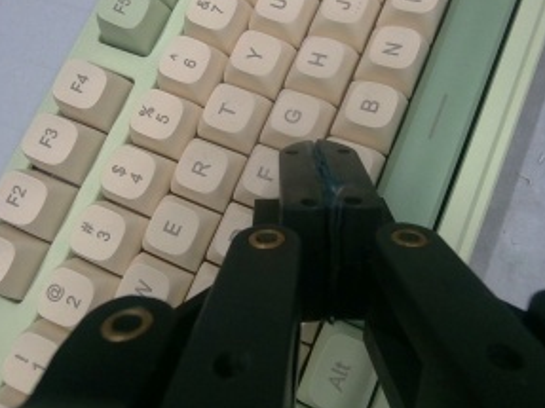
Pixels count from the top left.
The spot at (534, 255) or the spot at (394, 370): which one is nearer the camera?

The spot at (394, 370)

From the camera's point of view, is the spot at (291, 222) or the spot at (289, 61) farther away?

The spot at (289, 61)

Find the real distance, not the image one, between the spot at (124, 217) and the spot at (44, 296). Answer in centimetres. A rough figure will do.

3 cm

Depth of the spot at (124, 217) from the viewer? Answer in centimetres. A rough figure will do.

12 cm

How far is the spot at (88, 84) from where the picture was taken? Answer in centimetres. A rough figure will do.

13 cm

